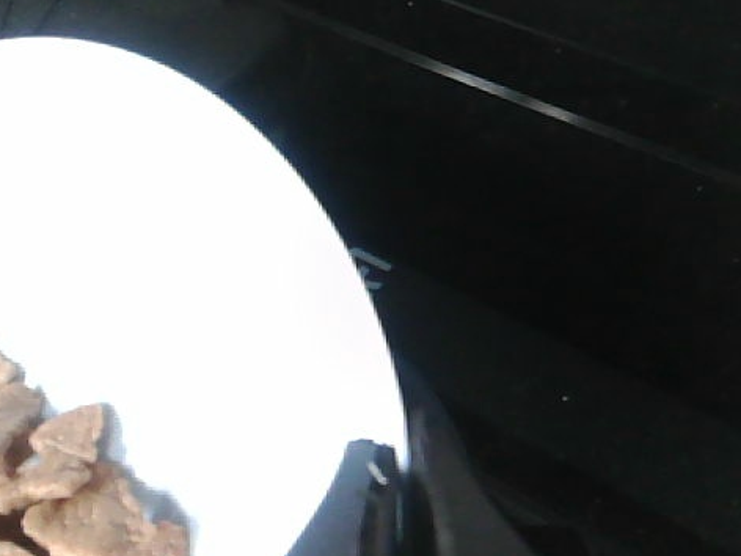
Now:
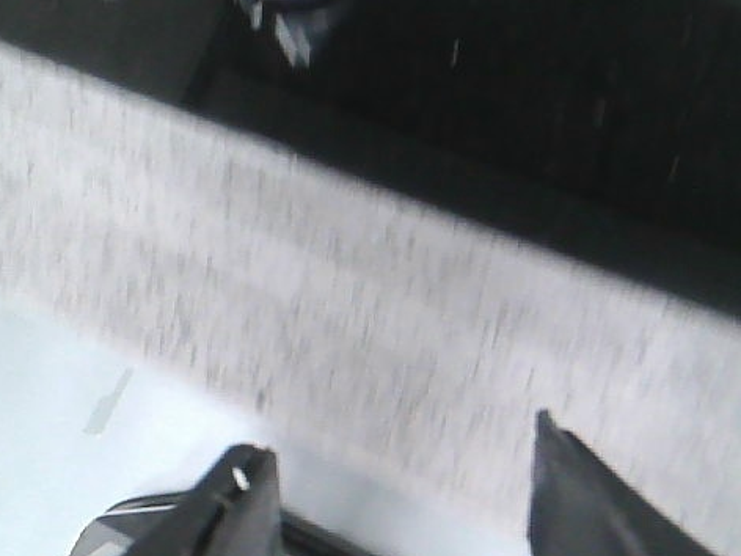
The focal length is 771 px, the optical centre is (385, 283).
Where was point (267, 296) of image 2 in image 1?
out of view
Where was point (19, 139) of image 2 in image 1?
out of view
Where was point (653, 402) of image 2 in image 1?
out of view
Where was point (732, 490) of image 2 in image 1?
out of view
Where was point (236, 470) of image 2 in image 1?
on the gripper
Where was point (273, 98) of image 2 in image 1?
out of view
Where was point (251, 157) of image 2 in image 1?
out of view
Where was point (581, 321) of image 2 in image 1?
out of view
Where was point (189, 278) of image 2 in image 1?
out of view
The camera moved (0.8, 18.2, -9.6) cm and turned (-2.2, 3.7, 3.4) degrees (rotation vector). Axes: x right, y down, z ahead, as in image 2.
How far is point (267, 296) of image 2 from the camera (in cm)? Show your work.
Match in image 1: out of view, so can't triangulate
Depth by eye: about 25.7 cm
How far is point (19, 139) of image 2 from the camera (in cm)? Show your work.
Match in image 1: out of view, so can't triangulate
Depth by eye: about 28.7 cm
